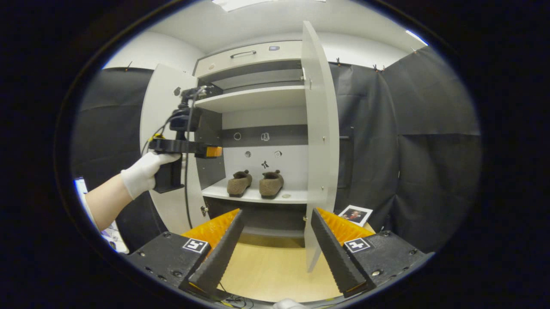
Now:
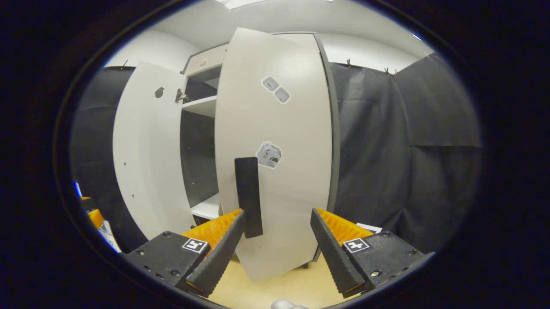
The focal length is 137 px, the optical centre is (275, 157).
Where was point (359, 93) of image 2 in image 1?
[347, 89]
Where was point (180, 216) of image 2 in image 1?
[191, 198]
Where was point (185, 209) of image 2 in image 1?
[197, 191]
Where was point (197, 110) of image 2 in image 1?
[207, 107]
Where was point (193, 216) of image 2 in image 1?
[203, 197]
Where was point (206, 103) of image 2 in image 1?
[216, 100]
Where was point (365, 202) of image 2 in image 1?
[358, 187]
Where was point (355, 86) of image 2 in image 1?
[343, 82]
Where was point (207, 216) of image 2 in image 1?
[216, 195]
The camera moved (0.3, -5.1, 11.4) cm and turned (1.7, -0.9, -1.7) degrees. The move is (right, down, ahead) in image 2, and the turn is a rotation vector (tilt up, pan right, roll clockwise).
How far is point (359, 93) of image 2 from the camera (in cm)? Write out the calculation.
Match in image 1: (347, 89)
Lens distortion: too large to triangulate
Depth by eye ≈ 75.9 cm
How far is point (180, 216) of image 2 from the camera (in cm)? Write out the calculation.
Match in image 1: (191, 198)
Lens distortion: too large to triangulate
Depth by eye ≈ 36.2 cm
